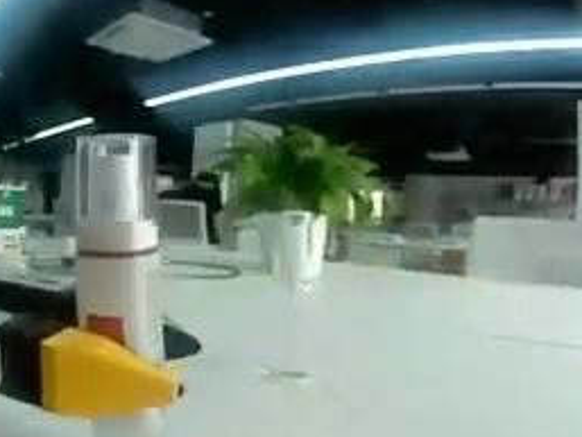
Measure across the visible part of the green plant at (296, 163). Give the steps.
True span ~ 16.4 cm
Opposite edges: (294, 209), (299, 127)
Span in pixels = sqrt((299 - 294)**2 + (209 - 127)**2) = 82 px
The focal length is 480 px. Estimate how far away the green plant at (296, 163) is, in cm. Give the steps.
Depth = focal length * true span / span in pixels = 480 * 16.4 / 82 = 96.0 cm
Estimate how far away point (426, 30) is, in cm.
347.4
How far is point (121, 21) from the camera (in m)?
3.239
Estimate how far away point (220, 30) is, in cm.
362.1
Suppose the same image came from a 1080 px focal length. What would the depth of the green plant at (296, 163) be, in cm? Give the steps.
Depth = focal length * true span / span in pixels = 1080 * 16.4 / 82 = 216.0 cm
